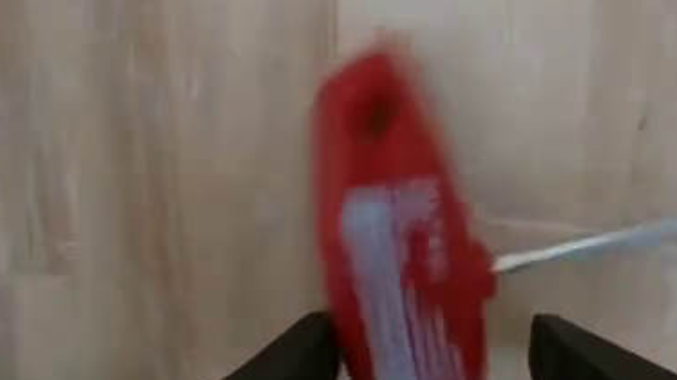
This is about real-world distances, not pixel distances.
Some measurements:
Let me check the distance from point (203, 20) to point (277, 19).
Answer: roughly 1.1 cm
how far is point (98, 11) from point (592, 82) in real life
Answer: Around 7.6 cm, point to point.
Depth reading at point (277, 19)?
Answer: It's 9.0 cm away.
